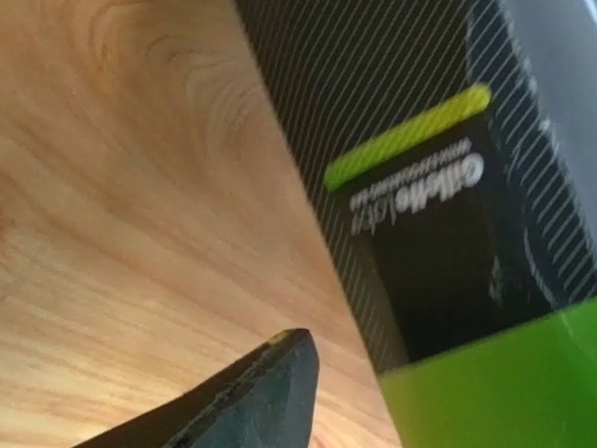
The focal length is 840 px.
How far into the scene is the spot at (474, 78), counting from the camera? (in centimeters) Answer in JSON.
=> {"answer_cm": 13.9}
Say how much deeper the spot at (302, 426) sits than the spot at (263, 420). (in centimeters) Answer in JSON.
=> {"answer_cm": 2.1}
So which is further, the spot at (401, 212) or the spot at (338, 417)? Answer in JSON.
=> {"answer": "spot at (338, 417)"}
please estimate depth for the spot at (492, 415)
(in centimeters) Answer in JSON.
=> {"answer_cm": 13.8}
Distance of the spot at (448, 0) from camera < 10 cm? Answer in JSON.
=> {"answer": false}
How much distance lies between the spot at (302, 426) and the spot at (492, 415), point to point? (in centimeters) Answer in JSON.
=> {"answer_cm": 3.2}
